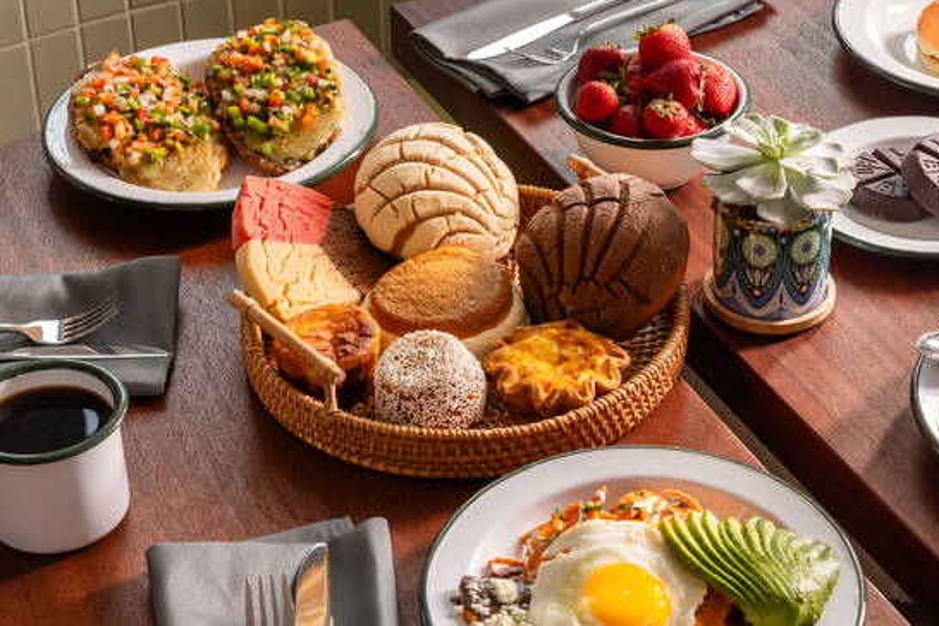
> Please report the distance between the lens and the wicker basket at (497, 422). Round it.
1.2 metres.
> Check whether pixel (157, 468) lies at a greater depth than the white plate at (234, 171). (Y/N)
N.
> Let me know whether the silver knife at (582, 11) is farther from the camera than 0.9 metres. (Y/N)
Y.
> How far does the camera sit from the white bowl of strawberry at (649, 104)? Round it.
1.4 metres.
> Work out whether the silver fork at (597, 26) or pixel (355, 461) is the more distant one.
The silver fork at (597, 26).
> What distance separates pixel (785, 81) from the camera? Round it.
1.5 metres.
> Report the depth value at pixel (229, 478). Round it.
1.2 metres.
